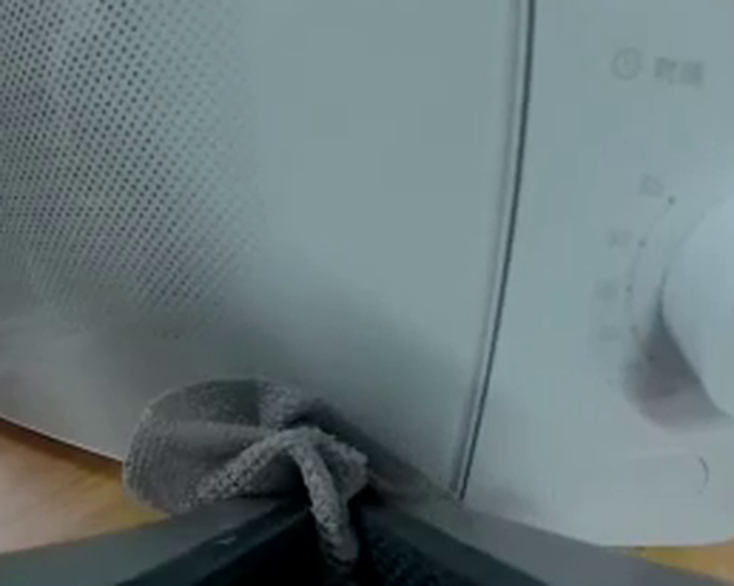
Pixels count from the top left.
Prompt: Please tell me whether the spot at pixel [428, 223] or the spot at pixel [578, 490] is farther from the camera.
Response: spot at pixel [578, 490]

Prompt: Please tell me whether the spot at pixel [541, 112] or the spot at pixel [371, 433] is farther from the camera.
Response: spot at pixel [371, 433]

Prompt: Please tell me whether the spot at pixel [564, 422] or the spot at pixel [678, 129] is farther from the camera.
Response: spot at pixel [564, 422]

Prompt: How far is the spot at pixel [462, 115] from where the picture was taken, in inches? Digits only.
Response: 2.7

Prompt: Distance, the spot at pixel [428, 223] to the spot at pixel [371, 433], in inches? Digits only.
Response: 2.7

